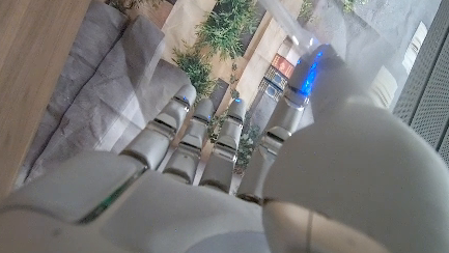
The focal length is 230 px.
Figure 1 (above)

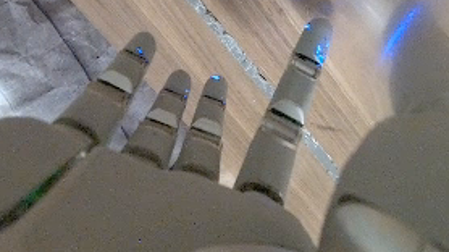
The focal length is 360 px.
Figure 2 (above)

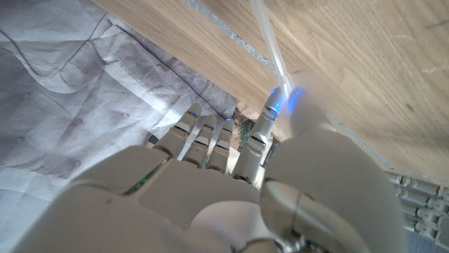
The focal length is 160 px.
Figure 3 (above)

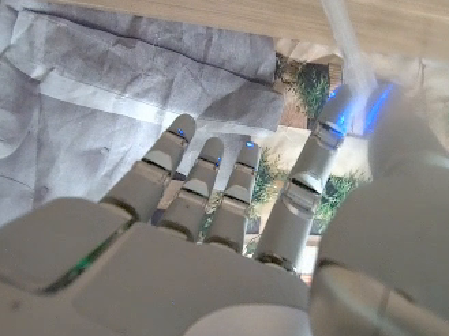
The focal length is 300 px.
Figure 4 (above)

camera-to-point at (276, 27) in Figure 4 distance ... 20 inches.
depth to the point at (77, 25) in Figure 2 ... 18 inches.
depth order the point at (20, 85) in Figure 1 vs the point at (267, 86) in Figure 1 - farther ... The point at (267, 86) in Figure 1.
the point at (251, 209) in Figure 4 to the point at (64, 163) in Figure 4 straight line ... 12 inches.
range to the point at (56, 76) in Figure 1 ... 19 inches.
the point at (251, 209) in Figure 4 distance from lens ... 21 inches.
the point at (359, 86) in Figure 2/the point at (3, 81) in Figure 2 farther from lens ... The point at (3, 81) in Figure 2.
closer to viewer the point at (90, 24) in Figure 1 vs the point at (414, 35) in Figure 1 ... The point at (90, 24) in Figure 1.
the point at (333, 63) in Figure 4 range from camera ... 23 inches.
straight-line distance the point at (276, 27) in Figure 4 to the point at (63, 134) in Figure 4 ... 15 inches.
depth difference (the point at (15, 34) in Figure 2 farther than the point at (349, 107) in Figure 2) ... 8 inches.
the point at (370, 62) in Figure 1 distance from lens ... 25 inches.
